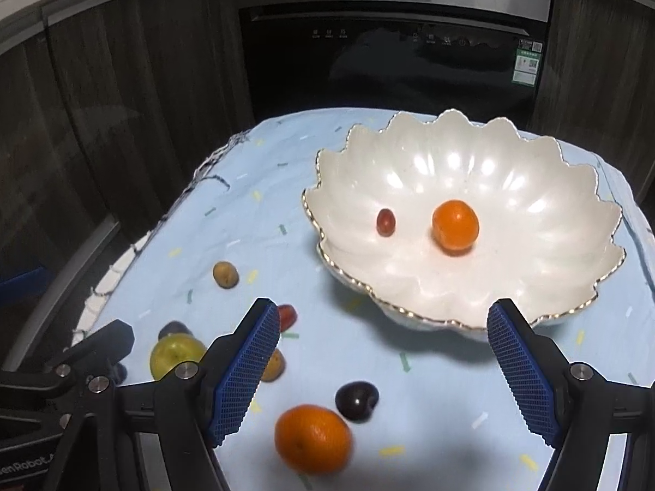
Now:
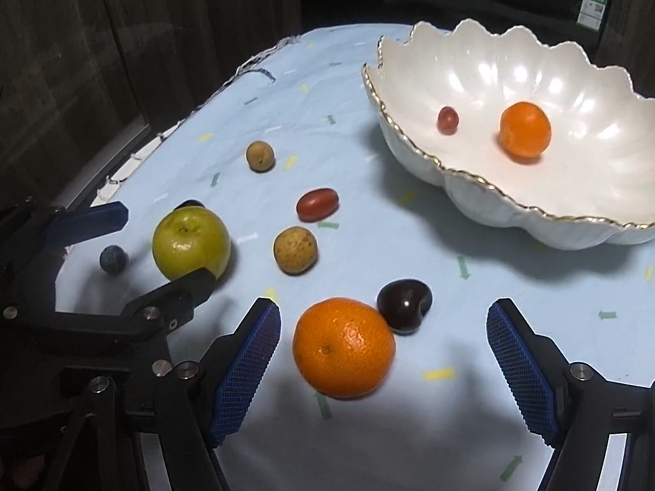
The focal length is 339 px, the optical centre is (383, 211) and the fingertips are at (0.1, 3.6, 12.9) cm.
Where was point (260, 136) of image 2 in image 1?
[223, 251]
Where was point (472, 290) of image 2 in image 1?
[413, 381]
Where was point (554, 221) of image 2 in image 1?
[469, 332]
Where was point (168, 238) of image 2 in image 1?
[163, 365]
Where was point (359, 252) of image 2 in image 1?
[318, 359]
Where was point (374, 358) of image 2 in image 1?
[336, 449]
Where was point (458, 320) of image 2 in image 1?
[403, 407]
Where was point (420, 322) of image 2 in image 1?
[370, 414]
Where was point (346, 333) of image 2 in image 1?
[312, 433]
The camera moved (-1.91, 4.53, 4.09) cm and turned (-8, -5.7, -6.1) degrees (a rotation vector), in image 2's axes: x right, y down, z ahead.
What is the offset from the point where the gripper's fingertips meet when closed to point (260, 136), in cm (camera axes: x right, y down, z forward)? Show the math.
Match in image 1: (223, 251)
Lens distortion: too large to triangulate
Depth ~ 27.3 cm
Right of the camera ~ -10.5 cm
Down from the camera ~ -6.5 cm
Offset = (right, down, depth) - fingertips = (-10.5, -6.5, 27.3) - (0.1, 3.6, 12.9) = (-10.6, -10.1, 14.4) cm
Is that point where the fingertips would close? no
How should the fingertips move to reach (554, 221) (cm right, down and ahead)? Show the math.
Match in image 1: (469, 332)
Lens distortion: too large to triangulate
Depth ~ 14.6 cm
Right of the camera ~ 8.1 cm
Down from the camera ~ 0.5 cm
Offset = (right, down, depth) - fingertips = (8.1, 0.5, 14.6) - (0.1, 3.6, 12.9) = (8.0, -3.1, 1.7) cm
Is that point where the fingertips would close? no
